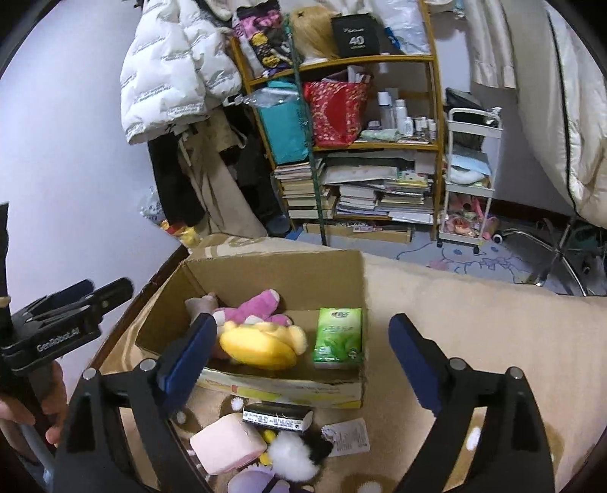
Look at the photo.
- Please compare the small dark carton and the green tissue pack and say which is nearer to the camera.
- The small dark carton.
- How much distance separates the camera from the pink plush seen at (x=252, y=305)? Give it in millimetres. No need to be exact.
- About 292 mm.
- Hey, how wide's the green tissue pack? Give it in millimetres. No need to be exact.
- About 53 mm.
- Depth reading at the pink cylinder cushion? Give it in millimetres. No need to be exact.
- About 170 mm.
